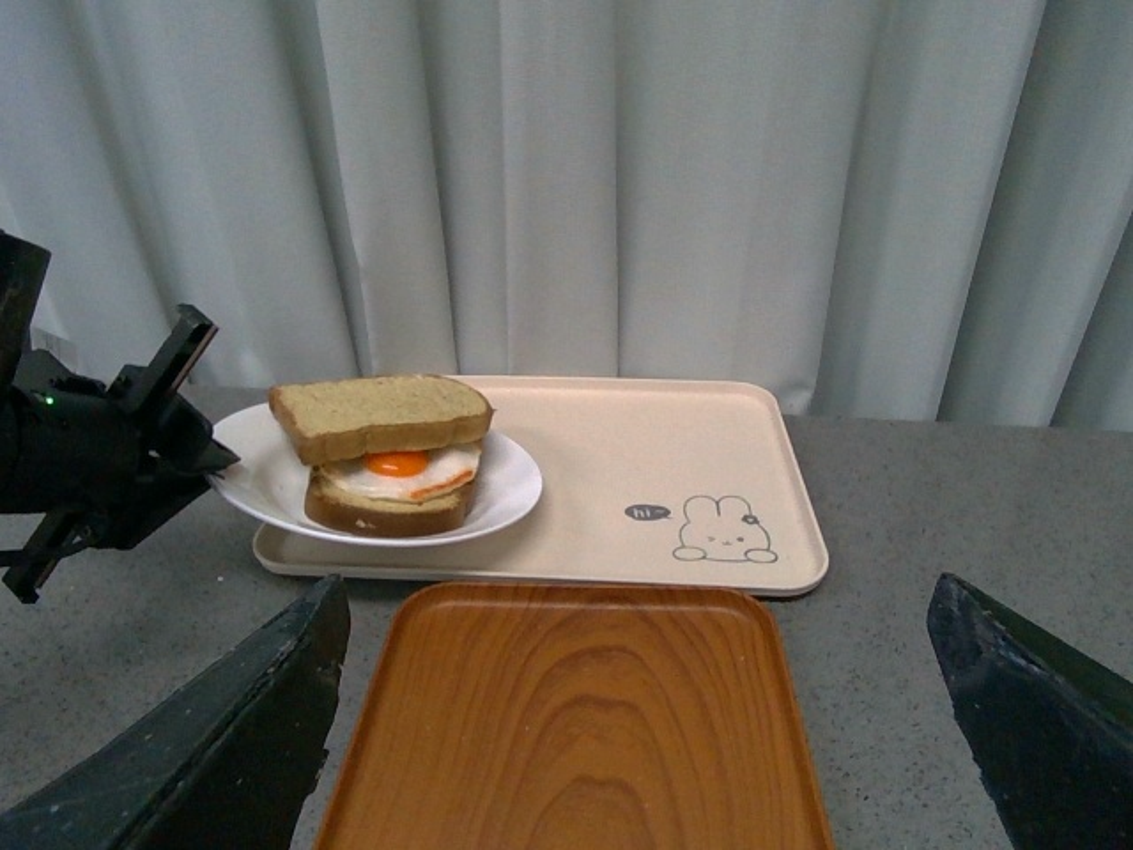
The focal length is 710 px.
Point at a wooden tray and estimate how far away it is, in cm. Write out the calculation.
Pixel: (537, 716)
Endpoints: (360, 716), (799, 716)
Size in the image = 799 - 360 = 439 px
Actual size: about 22.3 cm
Distance from the camera = focal length * actual size / size in the image = 710 * 22.3 / 439 = 36.1 cm
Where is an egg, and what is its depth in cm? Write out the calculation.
Pixel: (402, 477)
Endpoints: (337, 484), (476, 469)
Size in the image = sqrt((476 - 337)^2 + (484 - 469)^2) = 140 px
Actual size: about 9.1 cm
Distance from the camera = focal length * actual size / size in the image = 710 * 9.1 / 140 = 46.1 cm
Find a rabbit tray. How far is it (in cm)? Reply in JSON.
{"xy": [675, 486], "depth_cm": 53.4}
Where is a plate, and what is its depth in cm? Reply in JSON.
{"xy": [266, 486], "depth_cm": 44.9}
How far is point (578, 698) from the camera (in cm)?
37.0
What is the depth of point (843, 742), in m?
0.349
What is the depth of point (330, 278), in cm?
61.6
